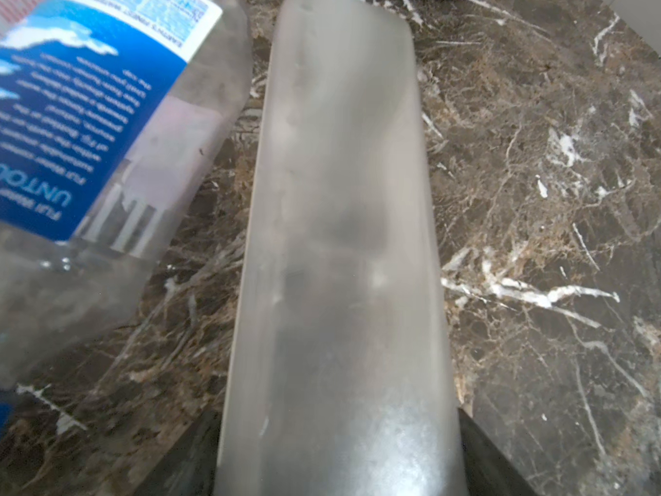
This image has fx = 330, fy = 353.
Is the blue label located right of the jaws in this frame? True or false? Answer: false
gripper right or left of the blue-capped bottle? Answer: right
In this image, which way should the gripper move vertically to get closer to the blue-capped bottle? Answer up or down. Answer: up
